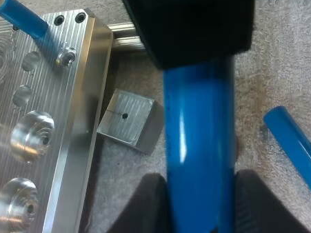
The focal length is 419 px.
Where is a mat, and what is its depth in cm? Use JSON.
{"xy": [272, 74], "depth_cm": 32.7}
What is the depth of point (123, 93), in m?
0.341
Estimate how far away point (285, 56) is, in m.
0.329
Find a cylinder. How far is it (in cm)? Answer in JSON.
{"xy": [197, 130], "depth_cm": 8.8}
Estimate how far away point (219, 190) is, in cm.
9.1
